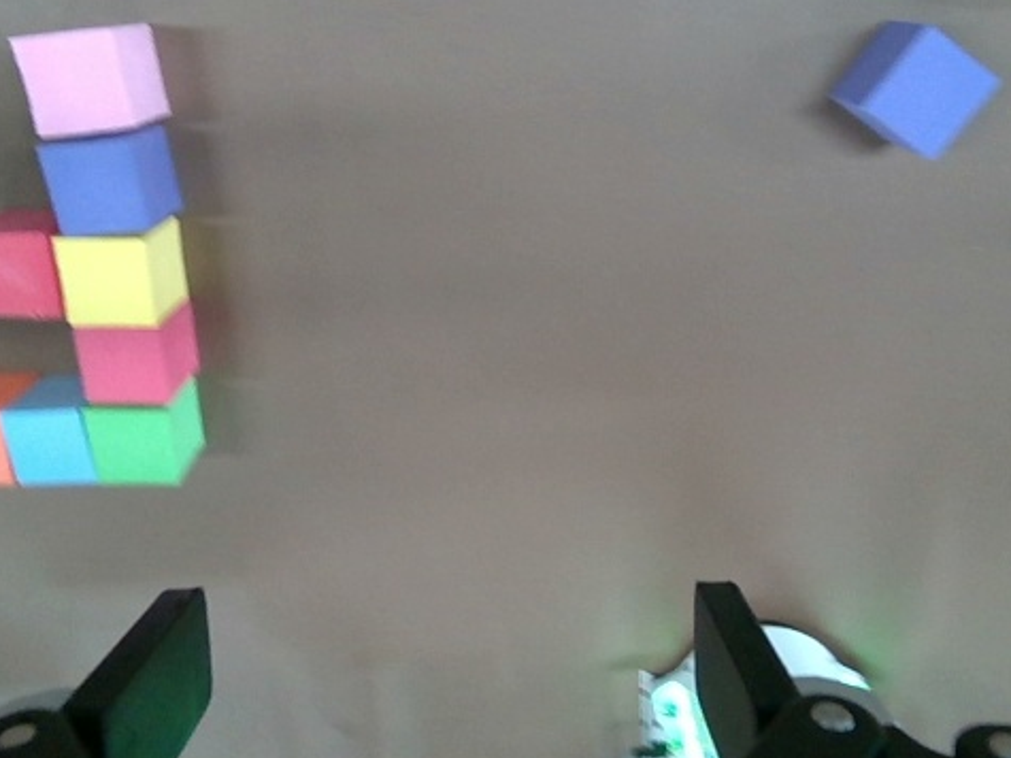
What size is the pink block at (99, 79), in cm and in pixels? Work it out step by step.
Physical span ≈ 8.0 cm
Opposite edges: (27, 88), (160, 73)
Apparent span = √((160 - 27)² + (88 - 73)²) = 134 px
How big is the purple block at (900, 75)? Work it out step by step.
Physical span ≈ 8.0 cm
Opposite edges: (865, 49), (965, 125)
Apparent span = √((965 - 865)² + (125 - 49)²) = 126 px
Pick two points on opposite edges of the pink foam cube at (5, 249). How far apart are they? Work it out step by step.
Physical span ≈ 7.2 cm
Opposite edges: (2, 212), (11, 316)
Apparent span = √((11 - 2)² + (316 - 212)²) = 104 px
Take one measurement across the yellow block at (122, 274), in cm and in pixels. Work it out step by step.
Physical span ≈ 5.9 cm
Opposite edges: (116, 237), (130, 323)
Apparent span = √((130 - 116)² + (323 - 237)²) = 87 px
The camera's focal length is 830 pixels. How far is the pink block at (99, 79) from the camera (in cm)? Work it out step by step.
Depth = focal length · physical span / apparent span = 830 · 8.0 / 134 = 49.6 cm
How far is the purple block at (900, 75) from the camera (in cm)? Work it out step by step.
Depth = focal length · physical span / apparent span = 830 · 8.0 / 126 = 52.7 cm
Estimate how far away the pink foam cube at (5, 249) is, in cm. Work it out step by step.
Depth = focal length · physical span / apparent span = 830 · 7.2 / 104 = 57.5 cm
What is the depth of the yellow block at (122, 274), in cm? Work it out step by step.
Depth = focal length · physical span / apparent span = 830 · 5.9 / 87 = 56.3 cm
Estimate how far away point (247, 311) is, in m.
0.622
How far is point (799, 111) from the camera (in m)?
0.564
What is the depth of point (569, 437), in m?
0.657
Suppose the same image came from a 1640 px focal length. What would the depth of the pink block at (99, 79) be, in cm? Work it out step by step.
Depth = focal length · physical span / apparent span = 1640 · 8.0 / 134 = 97.9 cm
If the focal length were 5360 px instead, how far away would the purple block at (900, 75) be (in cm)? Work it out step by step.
Depth = focal length · physical span / apparent span = 5360 · 8.0 / 126 = 340.3 cm
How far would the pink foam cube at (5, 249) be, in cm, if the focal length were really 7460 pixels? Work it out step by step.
Depth = focal length · physical span / apparent span = 7460 · 7.2 / 104 = 516.5 cm
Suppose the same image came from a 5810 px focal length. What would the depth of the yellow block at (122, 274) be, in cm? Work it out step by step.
Depth = focal length · physical span / apparent span = 5810 · 5.9 / 87 = 394.0 cm
